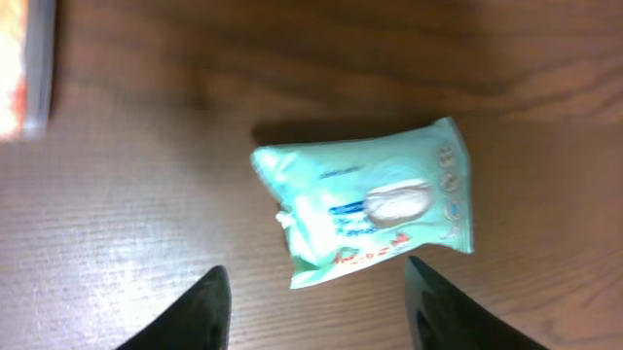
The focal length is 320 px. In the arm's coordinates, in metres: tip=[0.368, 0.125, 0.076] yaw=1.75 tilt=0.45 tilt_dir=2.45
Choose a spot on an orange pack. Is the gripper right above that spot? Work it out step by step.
Orange pack: at (22, 48)
Going straight down, the gripper lands at: (255, 216)
Error right in the image ≈ -0.085 m
Error up in the image ≈ 0.075 m
Image right, in the arm's axes = (cos(yaw), sin(yaw)) = (cos(1.75), sin(1.75)) = (-0.178, 0.984)
Image up, in the arm's axes = (-sin(yaw), cos(yaw)) = (-0.984, -0.178)
Move = error right * image right + error up * image up = -0.085 * (-0.178, 0.984) + 0.075 * (-0.984, -0.178) = (-0.059, -0.097) m
Target = tip + move = (0.368, 0.125) + (-0.059, -0.097) = (0.309, 0.028) m
Length of the move = sqrt((-0.059)^2 + (-0.097)^2) = 0.114 m
Lined up (within 0.02 m)? 0.114 >= 0.02, so no
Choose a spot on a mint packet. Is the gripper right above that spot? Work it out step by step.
Mint packet: at (371, 193)
Going straight down, the gripper lands at: (255, 216)
Error right in the image ≈ 0.053 m
Error up in the image ≈ 0.016 m
Image right, in the arm's axes = (cos(yaw), sin(yaw)) = (cos(1.75), sin(1.75)) = (-0.178, 0.984)
Image up, in the arm's axes = (-sin(yaw), cos(yaw)) = (-0.984, -0.178)
Move = error right * image right + error up * image up = 0.053 * (-0.178, 0.984) + 0.016 * (-0.984, -0.178) = (-0.025, 0.049) m
Target = tip + move = (0.368, 0.125) + (-0.025, 0.049) = (0.343, 0.174) m
Length of the move = sqrt((-0.025)^2 + 0.049^2) = 0.055 m
Lined up (within 0.02 m)? 0.055 >= 0.02, so no
